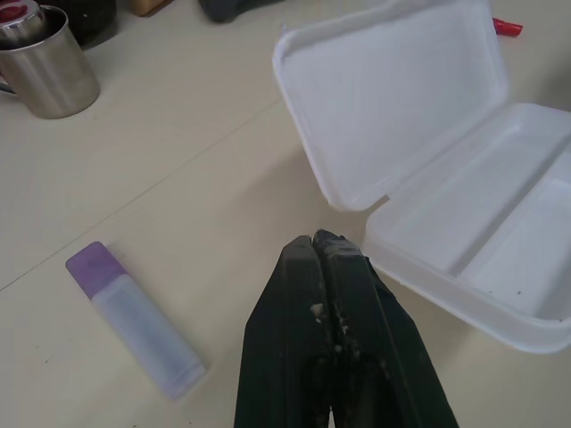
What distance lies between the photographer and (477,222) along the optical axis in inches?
8.29

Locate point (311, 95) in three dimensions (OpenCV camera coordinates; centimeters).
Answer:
(1.1, -5.2, 15.1)

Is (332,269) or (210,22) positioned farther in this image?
(210,22)

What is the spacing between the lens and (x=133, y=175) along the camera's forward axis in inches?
11.70

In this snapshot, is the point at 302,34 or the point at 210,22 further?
the point at 210,22

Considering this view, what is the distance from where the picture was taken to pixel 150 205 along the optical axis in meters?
0.28

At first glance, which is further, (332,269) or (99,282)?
(99,282)

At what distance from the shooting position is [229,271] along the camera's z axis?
23.9 cm

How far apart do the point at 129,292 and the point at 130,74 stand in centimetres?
27.2

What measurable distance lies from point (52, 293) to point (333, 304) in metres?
0.24

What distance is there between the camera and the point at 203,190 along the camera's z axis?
11.10 inches

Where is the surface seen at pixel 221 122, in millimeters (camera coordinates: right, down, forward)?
(-59, -88, 327)

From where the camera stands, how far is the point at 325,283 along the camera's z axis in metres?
0.07

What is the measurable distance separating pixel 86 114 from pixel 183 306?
242 mm

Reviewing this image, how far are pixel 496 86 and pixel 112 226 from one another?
0.975ft

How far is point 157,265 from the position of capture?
0.803 feet

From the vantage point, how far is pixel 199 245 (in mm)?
252

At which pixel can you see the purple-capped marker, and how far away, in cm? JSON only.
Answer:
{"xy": [134, 321], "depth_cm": 21.0}
